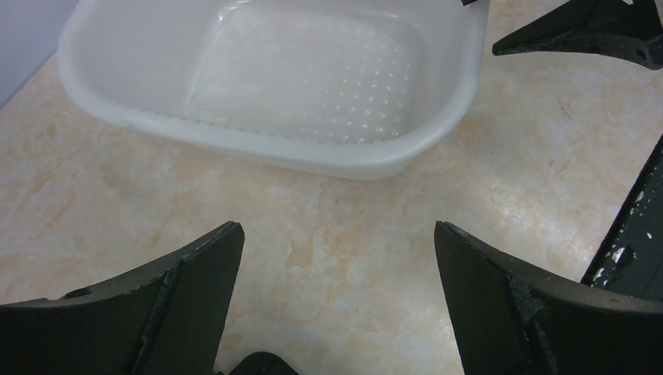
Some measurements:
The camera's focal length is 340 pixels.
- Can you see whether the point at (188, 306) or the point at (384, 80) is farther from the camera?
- It's the point at (384, 80).
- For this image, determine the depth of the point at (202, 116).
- It's roughly 16.5 inches from the lens.
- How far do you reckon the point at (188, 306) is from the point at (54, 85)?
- 20.9 inches
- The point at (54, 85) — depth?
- It's about 18.0 inches away.
